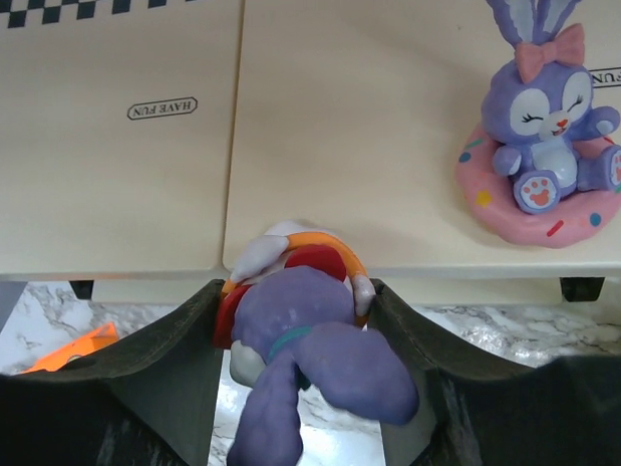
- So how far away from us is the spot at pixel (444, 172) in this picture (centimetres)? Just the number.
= 17.6
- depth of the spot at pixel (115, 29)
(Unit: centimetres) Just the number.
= 23.3
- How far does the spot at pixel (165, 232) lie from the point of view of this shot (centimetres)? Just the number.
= 19.2
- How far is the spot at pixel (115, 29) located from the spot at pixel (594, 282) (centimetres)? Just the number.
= 40.9
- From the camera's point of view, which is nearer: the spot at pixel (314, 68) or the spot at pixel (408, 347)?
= spot at pixel (408, 347)
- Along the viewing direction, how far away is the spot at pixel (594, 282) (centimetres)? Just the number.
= 33.4
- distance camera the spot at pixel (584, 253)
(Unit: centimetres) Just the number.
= 15.7
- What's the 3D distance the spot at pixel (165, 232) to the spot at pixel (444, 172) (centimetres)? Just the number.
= 13.5
